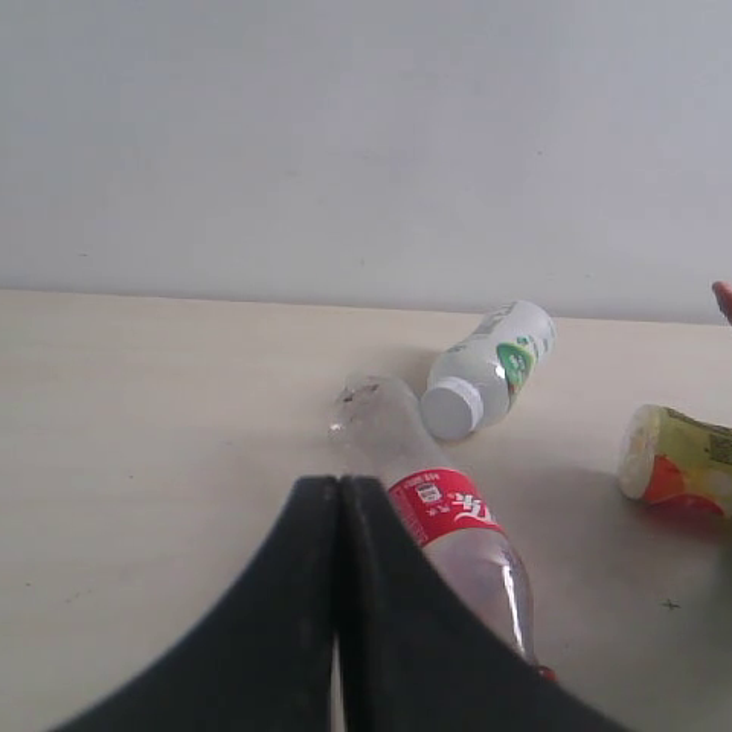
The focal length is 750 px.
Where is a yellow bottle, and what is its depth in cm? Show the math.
Location: (685, 456)
Opposite edges: (672, 506), (690, 416)
Size in pixels = √((690 − 672)² + (506 − 416)²) = 92 px
Physical size ≈ 5.8 cm
Distance = focal length × physical size / size in pixels = 750 × 5.8 / 92 = 47.3 cm
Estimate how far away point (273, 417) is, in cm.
53.8
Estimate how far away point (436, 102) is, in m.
0.663
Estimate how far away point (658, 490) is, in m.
0.476
